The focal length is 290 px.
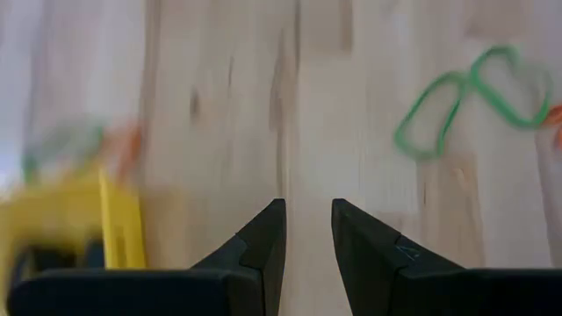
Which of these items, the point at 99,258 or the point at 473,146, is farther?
the point at 473,146

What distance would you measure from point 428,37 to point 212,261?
244 millimetres

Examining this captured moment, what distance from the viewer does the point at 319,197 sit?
21.2 centimetres

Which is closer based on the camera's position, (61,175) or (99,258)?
(99,258)

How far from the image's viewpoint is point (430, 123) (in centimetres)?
21.5

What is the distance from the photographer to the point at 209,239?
0.211m

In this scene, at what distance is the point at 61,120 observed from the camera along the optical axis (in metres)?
0.235

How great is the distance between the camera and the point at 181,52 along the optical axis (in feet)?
0.784

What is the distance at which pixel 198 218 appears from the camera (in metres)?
0.214

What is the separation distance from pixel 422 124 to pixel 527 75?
90 millimetres

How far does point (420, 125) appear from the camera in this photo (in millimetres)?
216

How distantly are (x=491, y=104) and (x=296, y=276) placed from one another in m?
0.196

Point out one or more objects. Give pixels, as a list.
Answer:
- green band (462, 82)

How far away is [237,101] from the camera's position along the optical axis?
228mm

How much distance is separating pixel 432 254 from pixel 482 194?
17.8 centimetres

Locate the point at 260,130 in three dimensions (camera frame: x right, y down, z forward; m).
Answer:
(-0.018, -0.024, 0.223)

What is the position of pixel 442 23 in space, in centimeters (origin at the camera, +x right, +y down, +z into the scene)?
(12.9, -11.2, 22.9)

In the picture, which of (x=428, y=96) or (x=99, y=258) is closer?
(x=99, y=258)
